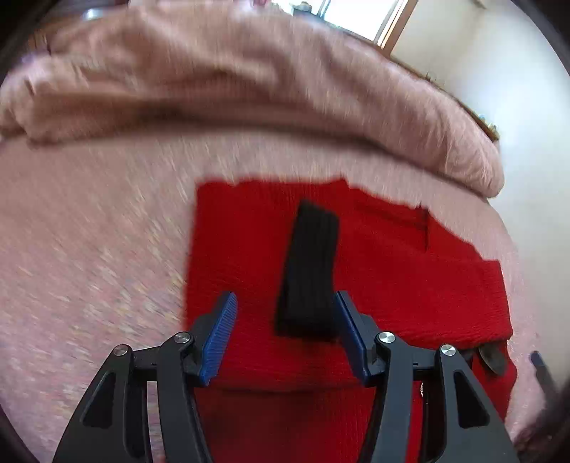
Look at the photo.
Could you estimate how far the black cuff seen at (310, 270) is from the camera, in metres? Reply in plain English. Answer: From where the picture was taken, the black cuff seen at (310, 270) is about 0.152 metres away.
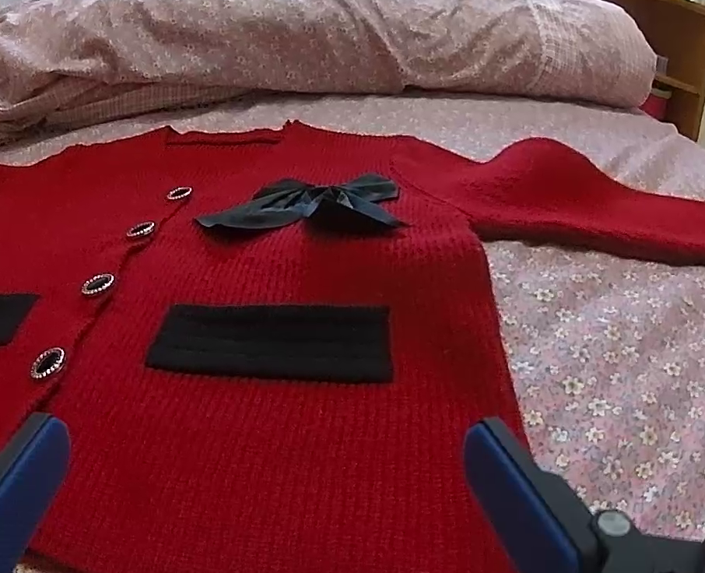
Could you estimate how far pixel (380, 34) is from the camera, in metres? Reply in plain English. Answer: From where the picture was taken, pixel (380, 34) is about 0.587 metres away.
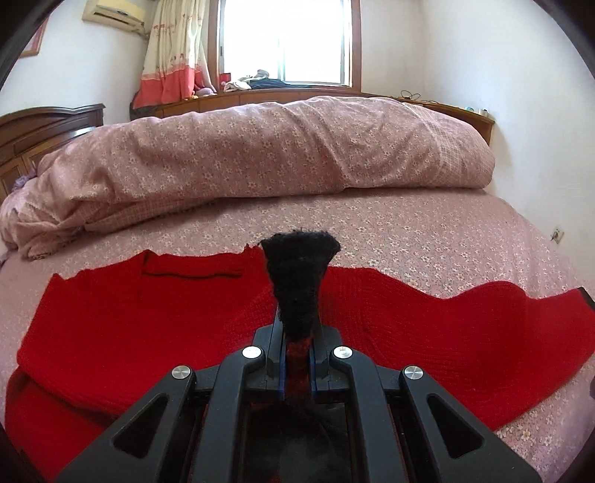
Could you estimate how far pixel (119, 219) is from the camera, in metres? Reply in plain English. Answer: From where the picture was taken, pixel (119, 219) is about 0.314 metres away.
